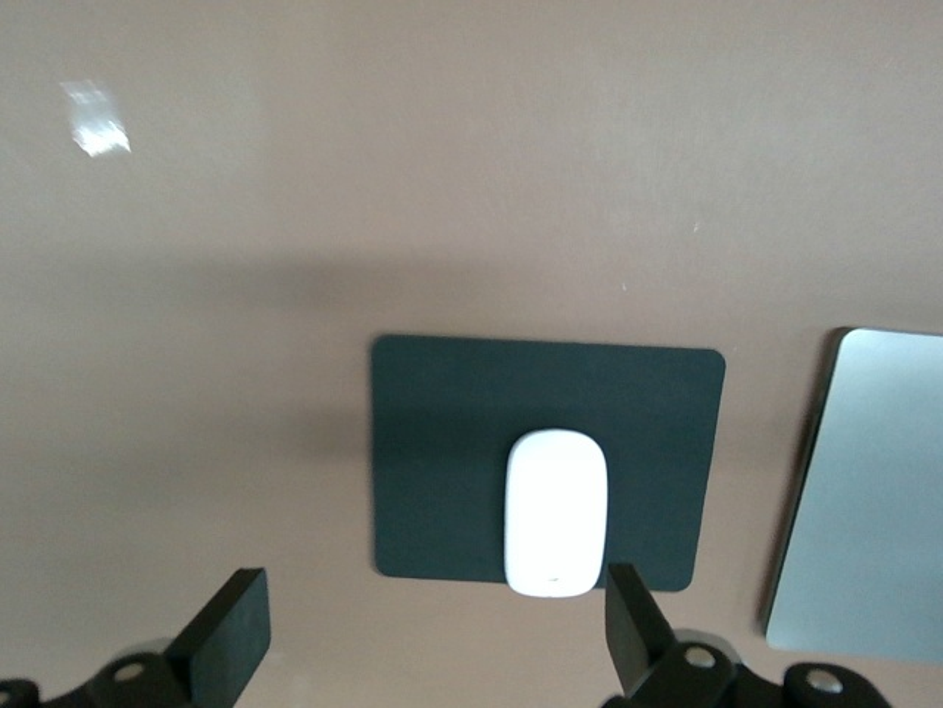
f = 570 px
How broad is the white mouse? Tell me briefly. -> Just about 60 mm.
